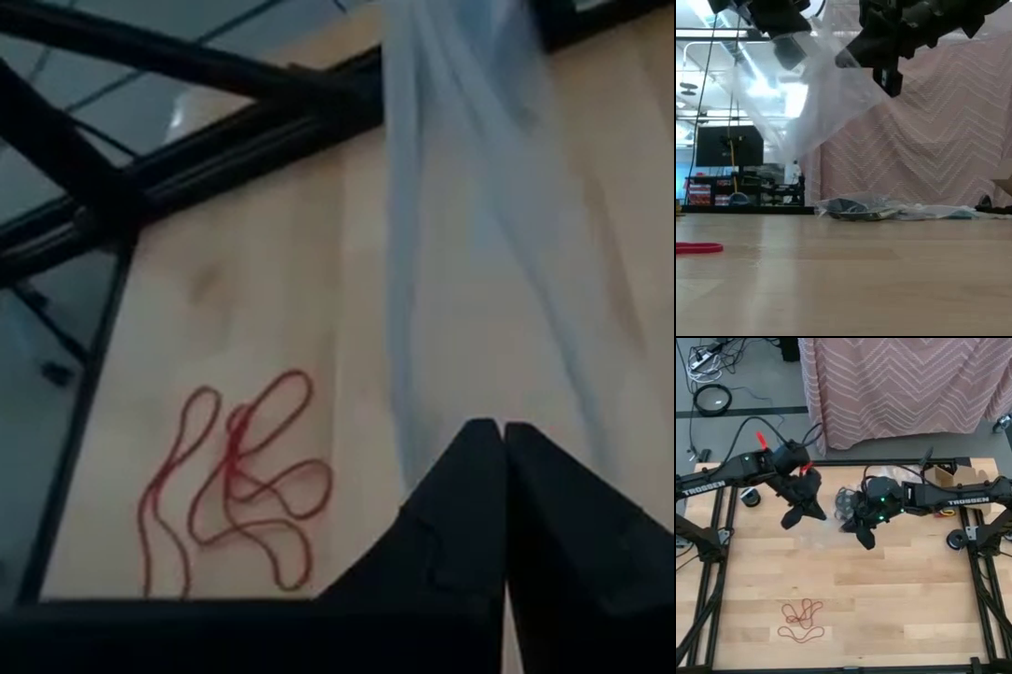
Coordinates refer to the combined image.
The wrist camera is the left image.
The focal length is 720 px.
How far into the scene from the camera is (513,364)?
0.360 m

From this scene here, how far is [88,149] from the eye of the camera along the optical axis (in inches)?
23.28

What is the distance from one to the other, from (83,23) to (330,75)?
168 mm

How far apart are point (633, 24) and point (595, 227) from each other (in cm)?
17.0

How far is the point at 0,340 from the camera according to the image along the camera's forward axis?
6.954ft

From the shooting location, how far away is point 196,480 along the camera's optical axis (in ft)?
1.437

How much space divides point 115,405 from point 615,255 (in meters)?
0.347

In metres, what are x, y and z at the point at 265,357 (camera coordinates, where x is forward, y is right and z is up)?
(0.464, -0.044, -0.013)

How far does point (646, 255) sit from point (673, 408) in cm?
8.9

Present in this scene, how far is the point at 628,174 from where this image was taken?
38.7 cm

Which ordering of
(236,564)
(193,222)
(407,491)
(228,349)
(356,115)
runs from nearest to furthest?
(407,491)
(236,564)
(228,349)
(356,115)
(193,222)

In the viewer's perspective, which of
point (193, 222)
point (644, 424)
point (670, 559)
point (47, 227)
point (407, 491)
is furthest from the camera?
point (47, 227)

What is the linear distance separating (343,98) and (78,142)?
214 millimetres

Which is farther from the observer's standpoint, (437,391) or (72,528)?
(72,528)

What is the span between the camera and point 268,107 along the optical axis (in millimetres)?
584

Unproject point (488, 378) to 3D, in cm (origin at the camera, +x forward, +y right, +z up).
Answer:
(36.4, 7.8, -2.1)

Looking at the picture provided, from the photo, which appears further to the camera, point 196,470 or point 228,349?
point 228,349

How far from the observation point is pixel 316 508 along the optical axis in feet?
1.246

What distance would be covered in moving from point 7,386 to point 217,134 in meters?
1.571

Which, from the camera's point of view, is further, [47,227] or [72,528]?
[47,227]

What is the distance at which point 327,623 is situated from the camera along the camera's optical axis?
0.036m

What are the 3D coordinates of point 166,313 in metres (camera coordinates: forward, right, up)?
(0.547, -0.122, 0.017)

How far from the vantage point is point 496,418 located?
350 mm
